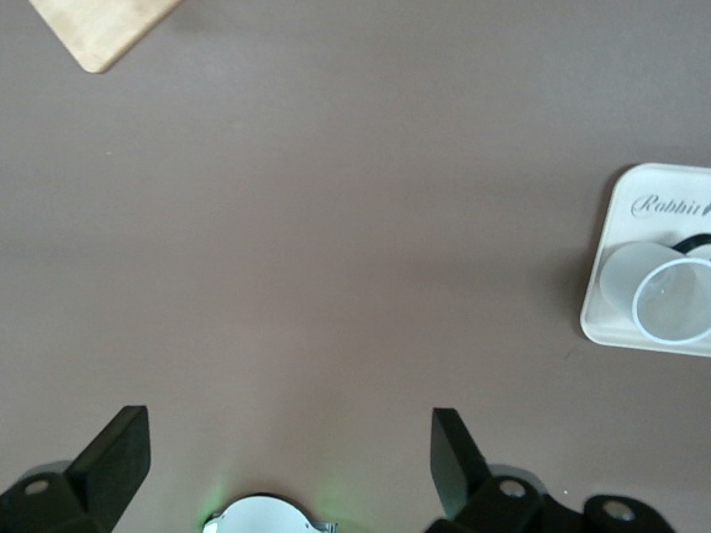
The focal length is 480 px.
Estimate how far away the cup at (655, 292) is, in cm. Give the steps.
Actual size ≈ 10.8 cm
Edge pixels: (655, 243), (655, 341)
Size in the image = 341 − 243 = 98 px
Depth = focal length × actual size / size in the image = 480 × 10.8 / 98 = 52.9 cm
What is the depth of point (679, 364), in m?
0.59
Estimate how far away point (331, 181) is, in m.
0.57
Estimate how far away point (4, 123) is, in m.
0.58
